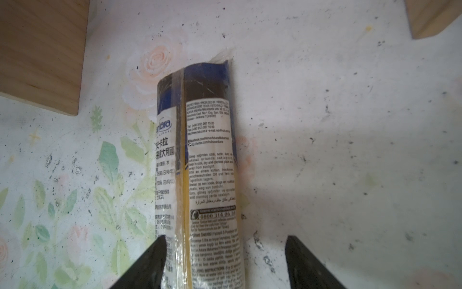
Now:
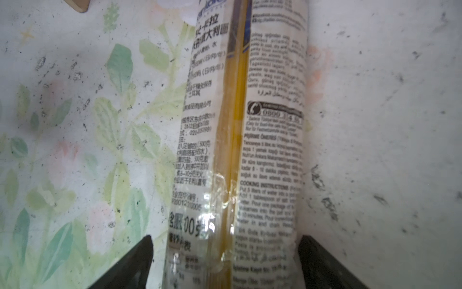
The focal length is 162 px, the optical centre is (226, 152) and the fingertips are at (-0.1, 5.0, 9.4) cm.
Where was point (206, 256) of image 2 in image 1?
out of view
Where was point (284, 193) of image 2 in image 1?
[221, 273]
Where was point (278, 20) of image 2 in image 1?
[204, 142]
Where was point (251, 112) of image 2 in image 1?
[192, 218]
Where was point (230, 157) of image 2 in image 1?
[184, 253]
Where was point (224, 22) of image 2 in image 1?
[171, 146]
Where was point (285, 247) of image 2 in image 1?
out of view
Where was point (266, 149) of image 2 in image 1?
[205, 243]
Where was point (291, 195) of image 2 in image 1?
[227, 273]
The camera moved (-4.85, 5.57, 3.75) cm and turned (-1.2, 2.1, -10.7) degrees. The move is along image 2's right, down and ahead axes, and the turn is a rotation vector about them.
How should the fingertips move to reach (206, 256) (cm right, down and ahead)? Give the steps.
Same point in image 1: out of view, so can't triangulate
Estimated depth ≈ 7.8 cm
Right of the camera ≈ -1.0 cm
Down from the camera ≈ 4.7 cm
From the fingertips = (right, down, depth) - fingertips = (-1.0, 4.7, 7.8) - (-0.1, 5.0, 9.4) = (-0.9, -0.3, -1.6) cm
Would the fingertips close on that exact spot? maybe
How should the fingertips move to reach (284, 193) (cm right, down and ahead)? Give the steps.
Same point in image 1: (221, 273)
Lens distortion: small
With the camera's turn undone = (221, 273) rotated by (1.2, -2.1, 10.7) degrees = (193, 265)
Shift in x = 193 - 284 = -91 px
Pixels from centre = 193 - 226 = -33 px
Depth = (focal length × move right - pixels from centre × move ahead) / shift = (162 × (-4.85) - (-33) × 3.75) / (-91) = (-785.7 - (-123.75)) / (-91) = -661.95 / (-91) = 7.3 cm
Right of the camera = (x - centre x) × depth / focal length = (284 - 226) × 7.3 / 162 = 2.6 cm
Down from the camera = (y - centre y) × depth / focal length = (193 - 152) × 7.3 / 162 = 1.8 cm
From the fingertips = (right, down, depth) - fingertips = (2.6, 1.8, 7.3) - (-0.1, 5.0, 9.4) = (2.7, -3.2, -2.1) cm
Would the fingertips close on that exact spot? no
